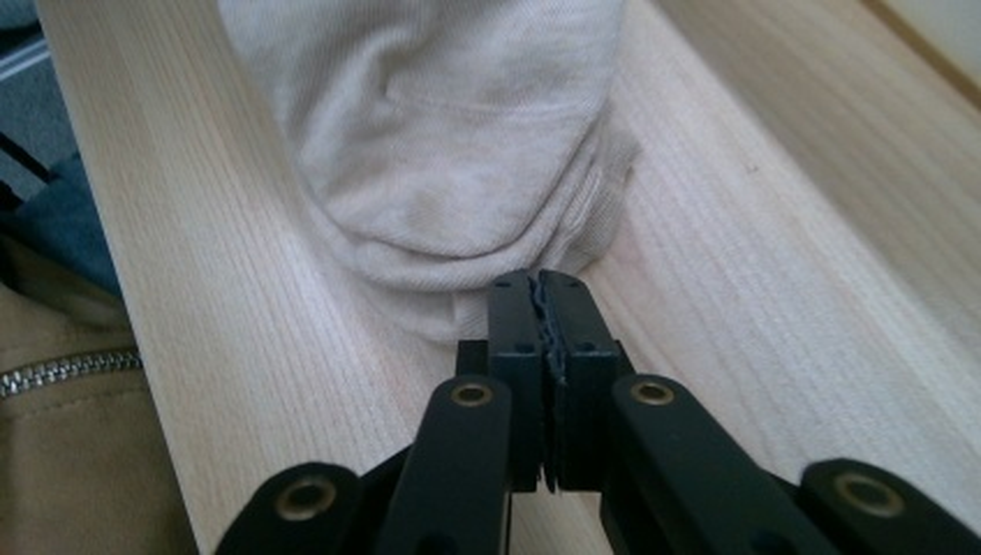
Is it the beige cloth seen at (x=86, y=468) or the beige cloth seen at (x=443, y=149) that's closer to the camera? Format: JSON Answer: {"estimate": "beige cloth seen at (x=443, y=149)"}
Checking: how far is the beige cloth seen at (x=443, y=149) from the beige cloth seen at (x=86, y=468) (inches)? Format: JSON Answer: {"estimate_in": 5.3}
